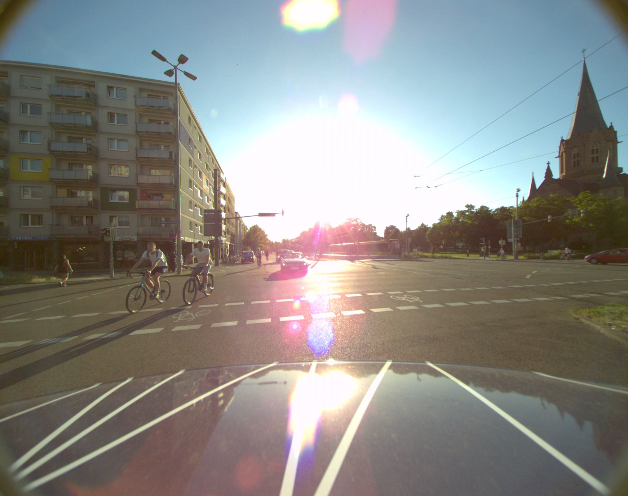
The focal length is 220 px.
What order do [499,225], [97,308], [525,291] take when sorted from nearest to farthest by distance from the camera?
[97,308] → [525,291] → [499,225]

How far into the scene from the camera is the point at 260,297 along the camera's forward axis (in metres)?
7.67

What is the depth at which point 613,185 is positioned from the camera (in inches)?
2564

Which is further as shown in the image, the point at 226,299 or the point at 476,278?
the point at 476,278

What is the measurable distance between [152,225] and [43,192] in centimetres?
983

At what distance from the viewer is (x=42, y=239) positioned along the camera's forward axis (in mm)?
22317

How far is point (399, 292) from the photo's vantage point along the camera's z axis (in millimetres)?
7864

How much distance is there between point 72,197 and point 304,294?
31.0 m

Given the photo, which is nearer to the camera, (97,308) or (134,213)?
(97,308)

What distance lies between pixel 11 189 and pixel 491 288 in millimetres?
40055

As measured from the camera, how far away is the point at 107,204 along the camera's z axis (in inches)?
932

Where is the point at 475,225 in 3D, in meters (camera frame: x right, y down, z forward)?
(56.06, -8.75, 77.21)

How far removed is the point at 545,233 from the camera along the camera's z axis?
181 ft

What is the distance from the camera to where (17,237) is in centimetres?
2186

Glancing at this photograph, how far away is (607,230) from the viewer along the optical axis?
44404 millimetres

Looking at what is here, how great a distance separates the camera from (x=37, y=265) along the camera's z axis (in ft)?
79.9

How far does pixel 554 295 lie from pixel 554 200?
2798 inches

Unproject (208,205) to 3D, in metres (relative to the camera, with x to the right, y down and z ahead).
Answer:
(-18.44, -7.82, 37.96)

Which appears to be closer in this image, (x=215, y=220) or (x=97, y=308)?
(x=97, y=308)

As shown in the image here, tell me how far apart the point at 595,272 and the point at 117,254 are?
42.7 meters

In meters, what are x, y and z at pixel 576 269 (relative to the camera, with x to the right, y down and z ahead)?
(18.55, 1.36, 15.64)

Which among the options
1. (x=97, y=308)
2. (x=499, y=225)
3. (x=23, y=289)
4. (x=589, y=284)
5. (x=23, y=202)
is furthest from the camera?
(x=499, y=225)

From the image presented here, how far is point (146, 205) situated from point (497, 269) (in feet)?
108
